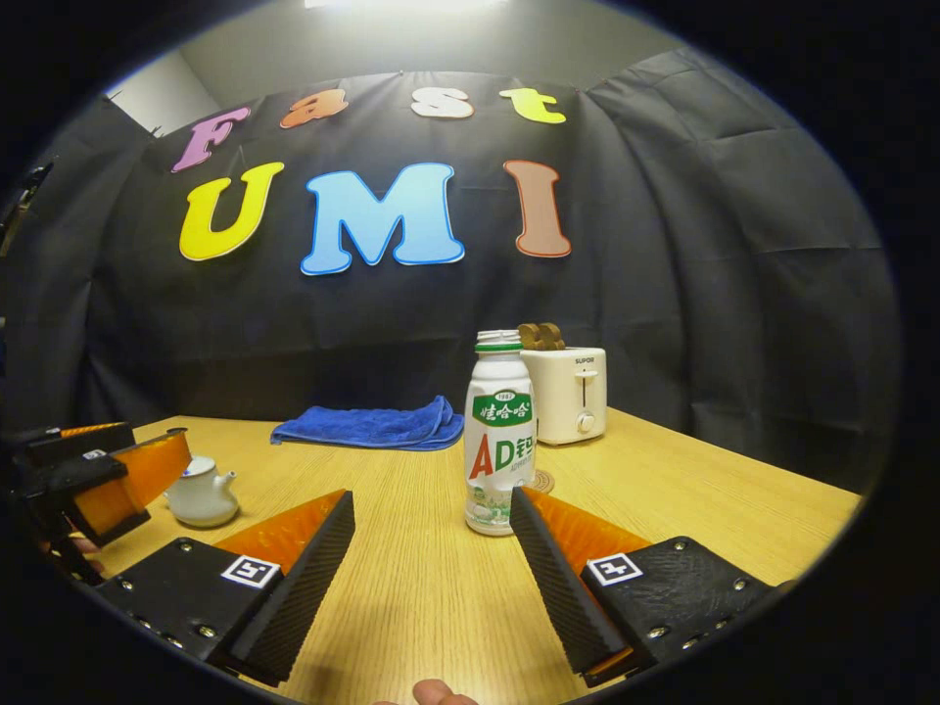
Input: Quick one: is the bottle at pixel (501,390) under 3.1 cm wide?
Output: Nope.
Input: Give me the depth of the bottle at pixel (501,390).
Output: 21.7 cm.
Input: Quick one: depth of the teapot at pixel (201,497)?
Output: 20.7 cm.
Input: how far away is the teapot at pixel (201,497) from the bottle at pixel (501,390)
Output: 29.3 cm.
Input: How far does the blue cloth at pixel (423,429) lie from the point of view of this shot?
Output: 51.0 cm.
